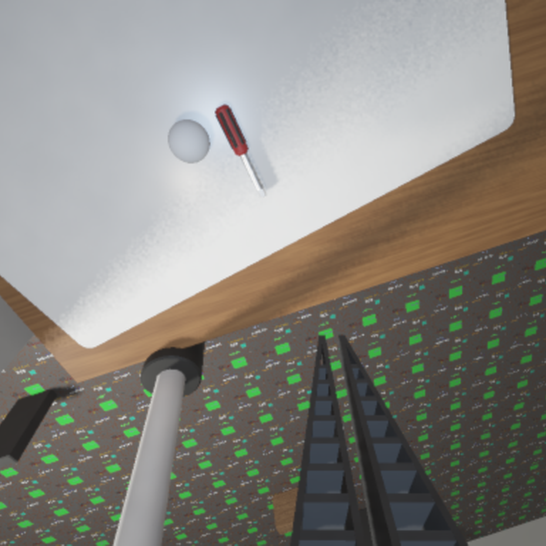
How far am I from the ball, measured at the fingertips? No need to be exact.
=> 26 cm
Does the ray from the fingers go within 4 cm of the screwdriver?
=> no
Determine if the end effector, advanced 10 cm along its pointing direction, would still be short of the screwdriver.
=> yes
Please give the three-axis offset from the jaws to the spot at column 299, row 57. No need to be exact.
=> left 1 cm, up 13 cm, forward 29 cm
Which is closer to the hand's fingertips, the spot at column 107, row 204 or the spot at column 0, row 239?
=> the spot at column 107, row 204
